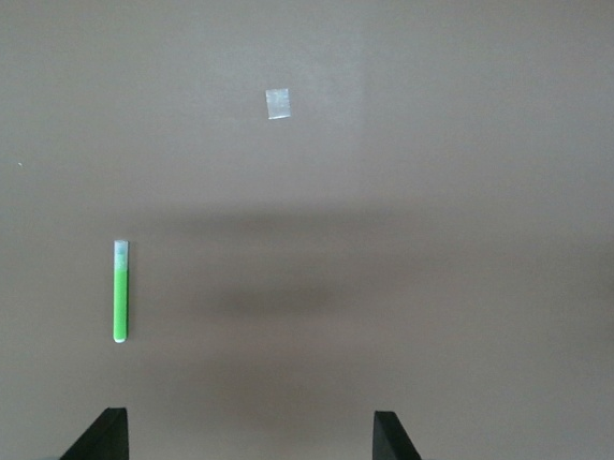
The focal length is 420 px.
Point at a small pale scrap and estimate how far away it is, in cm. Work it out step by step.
Location: (278, 97)
Edges: (277, 89), (279, 118)
Size in pixels = √((279 − 277)² + (118 − 89)²) = 29 px
Real size ≈ 3.0 cm
Depth = focal length × real size ÷ size in pixels = 420 × 3.0 ÷ 29 = 43.4 cm
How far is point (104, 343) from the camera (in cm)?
53.7
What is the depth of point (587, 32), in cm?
42.5
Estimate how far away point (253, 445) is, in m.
0.576
